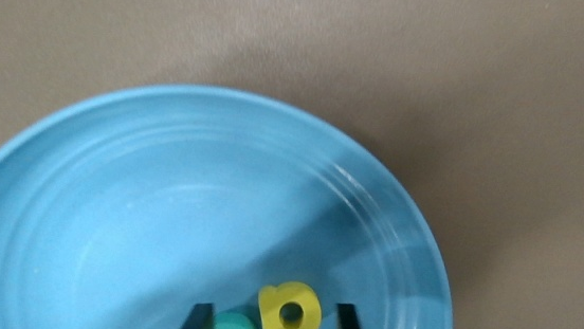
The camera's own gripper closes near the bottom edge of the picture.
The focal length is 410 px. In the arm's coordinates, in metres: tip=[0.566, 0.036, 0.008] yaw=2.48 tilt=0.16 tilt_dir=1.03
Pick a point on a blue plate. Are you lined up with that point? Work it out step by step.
Blue plate: pixel (116, 229)
Spot straight below the gripper: (273, 324)
Gap right in the picture ≈ -0.062 m
Gap up in the picture ≈ 0.038 m
Picture right, in the arm's axes = (cos(yaw), sin(yaw)) = (cos(2.48), sin(2.48)) = (-0.789, 0.614)
Picture up, in the arm's axes = (-sin(yaw), cos(yaw)) = (-0.614, -0.789)
Move = gap right · picture right + gap up · picture up = -0.062 · (-0.789, 0.614) + 0.038 · (-0.614, -0.789) = (0.026, -0.068) m
Goal = tip + move = (0.566, 0.036) + (0.026, -0.068) = (0.592, -0.032) m
Length of the move = √(0.026² + (-0.068)²) = 0.073 m
Lined up (within 0.02 m)? 0.073 ≥ 0.02, so no
